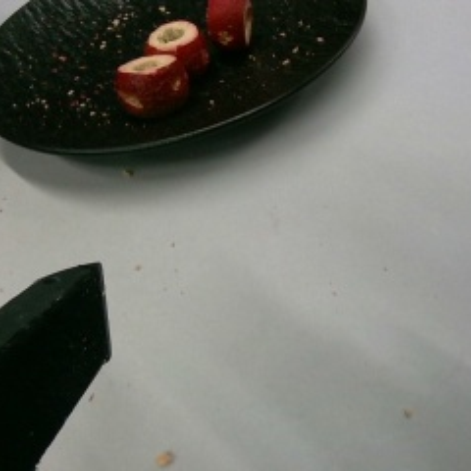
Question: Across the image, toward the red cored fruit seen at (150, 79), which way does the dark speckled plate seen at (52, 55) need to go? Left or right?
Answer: right

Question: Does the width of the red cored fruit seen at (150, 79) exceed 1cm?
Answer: yes

